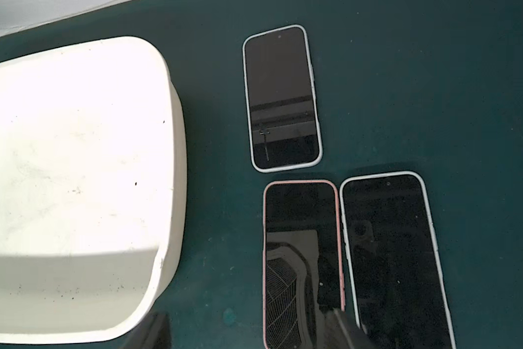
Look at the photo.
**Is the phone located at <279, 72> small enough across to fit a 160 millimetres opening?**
Yep.

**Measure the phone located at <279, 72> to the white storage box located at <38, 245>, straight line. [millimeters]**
365 millimetres.

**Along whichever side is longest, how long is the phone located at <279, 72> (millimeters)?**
159 millimetres.

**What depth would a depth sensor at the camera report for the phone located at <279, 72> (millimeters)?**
384 millimetres.

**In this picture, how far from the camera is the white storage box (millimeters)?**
426 millimetres.

